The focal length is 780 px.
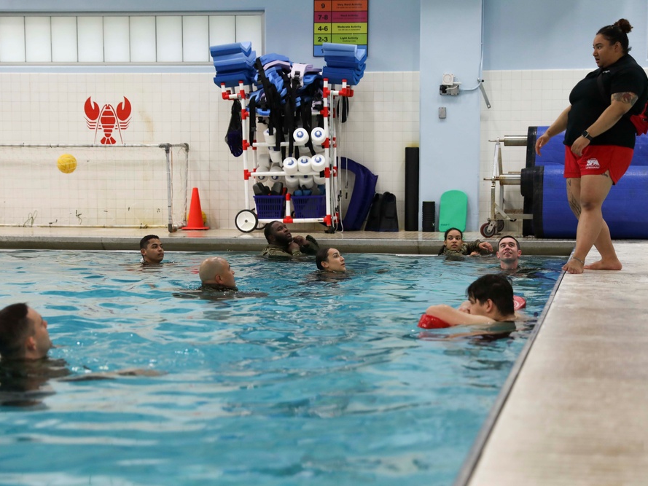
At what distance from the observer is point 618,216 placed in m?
8.45

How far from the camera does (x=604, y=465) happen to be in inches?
70.2

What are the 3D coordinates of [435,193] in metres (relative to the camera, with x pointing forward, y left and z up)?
(10.61, -1.52, 0.67)

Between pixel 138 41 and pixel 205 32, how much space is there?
99 cm

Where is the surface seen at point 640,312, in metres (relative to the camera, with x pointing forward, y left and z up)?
(3.75, -1.52, -0.33)

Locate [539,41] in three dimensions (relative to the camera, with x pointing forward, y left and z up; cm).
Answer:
(1050, -289, 272)

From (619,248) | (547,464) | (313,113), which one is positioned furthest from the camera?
(313,113)

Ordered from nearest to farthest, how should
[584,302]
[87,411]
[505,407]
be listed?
[505,407] < [87,411] < [584,302]

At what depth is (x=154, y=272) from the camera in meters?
6.96

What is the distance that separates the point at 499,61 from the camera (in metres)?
10.6

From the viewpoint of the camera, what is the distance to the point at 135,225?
36.9ft

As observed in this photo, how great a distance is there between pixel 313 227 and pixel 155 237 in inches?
142

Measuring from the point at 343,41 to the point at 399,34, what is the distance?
77 cm

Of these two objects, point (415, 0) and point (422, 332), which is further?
point (415, 0)

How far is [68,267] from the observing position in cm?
750

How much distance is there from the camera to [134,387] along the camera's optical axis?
3.12 m

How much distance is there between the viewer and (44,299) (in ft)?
18.1

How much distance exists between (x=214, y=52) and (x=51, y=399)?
737 centimetres

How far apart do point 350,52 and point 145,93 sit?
340 centimetres

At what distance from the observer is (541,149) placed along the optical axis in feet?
31.6

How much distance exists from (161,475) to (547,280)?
482cm

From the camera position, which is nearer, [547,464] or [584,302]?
[547,464]
